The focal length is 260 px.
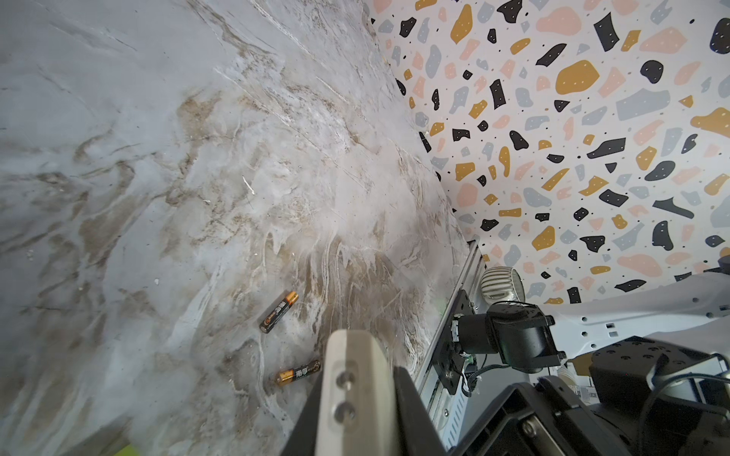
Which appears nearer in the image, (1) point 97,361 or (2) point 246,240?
(1) point 97,361

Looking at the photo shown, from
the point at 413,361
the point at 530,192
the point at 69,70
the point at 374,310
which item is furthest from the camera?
the point at 530,192

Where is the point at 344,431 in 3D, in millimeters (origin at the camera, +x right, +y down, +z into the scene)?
(-4, 42, 60)

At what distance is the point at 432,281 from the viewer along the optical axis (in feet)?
1.559

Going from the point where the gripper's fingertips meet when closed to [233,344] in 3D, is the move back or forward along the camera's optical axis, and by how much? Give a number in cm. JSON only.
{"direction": "forward", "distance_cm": 11.2}

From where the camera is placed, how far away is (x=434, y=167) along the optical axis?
699 mm

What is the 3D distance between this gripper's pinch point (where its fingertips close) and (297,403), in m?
0.173

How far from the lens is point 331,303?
0.290 m

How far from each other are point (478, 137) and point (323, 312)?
57.0 cm

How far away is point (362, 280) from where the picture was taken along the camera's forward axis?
33.6cm

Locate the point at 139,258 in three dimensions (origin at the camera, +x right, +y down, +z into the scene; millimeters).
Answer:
(-153, 12, 178)

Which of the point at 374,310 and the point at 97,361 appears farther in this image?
the point at 374,310

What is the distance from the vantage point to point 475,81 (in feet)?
1.927

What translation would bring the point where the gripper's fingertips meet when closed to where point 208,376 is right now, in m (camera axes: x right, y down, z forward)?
(-0.111, 0.043, 0.095)

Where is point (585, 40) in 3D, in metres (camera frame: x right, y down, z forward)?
(0.428, -0.353, 0.486)

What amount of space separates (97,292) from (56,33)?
0.562 ft

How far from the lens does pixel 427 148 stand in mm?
690

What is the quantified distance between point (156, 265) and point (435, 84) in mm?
667

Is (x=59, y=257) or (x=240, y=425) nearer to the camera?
(x=59, y=257)

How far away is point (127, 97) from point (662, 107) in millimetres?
793

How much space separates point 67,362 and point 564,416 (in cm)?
27.0

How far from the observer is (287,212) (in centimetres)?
27.8

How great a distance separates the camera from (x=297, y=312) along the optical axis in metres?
0.256

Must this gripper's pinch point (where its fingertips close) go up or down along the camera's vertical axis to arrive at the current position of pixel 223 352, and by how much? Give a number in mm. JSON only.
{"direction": "down", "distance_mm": 31}

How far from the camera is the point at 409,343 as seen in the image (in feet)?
1.227

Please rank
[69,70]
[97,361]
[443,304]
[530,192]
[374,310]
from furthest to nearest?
[530,192] > [443,304] > [374,310] > [69,70] > [97,361]

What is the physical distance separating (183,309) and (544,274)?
0.781 metres
